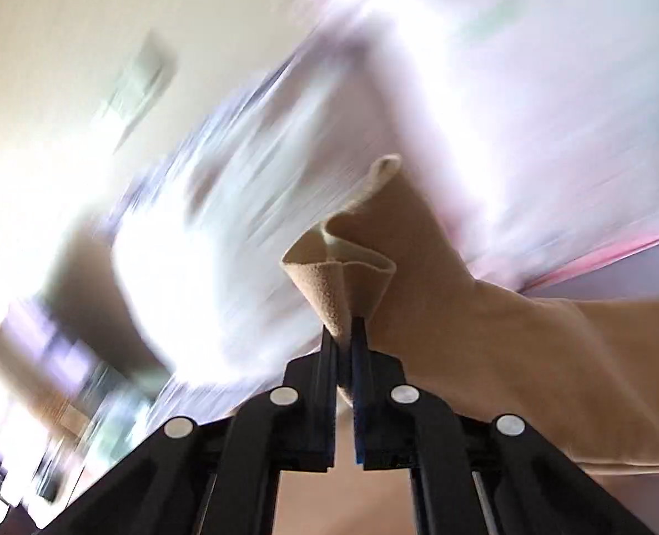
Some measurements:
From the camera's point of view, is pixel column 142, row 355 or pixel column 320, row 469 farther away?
Pixel column 142, row 355

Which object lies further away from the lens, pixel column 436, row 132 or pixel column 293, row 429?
Pixel column 436, row 132

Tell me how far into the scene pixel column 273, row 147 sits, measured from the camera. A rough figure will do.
About 317mm

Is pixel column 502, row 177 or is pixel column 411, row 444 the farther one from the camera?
Pixel column 502, row 177

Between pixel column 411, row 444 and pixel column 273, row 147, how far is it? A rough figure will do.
About 302mm

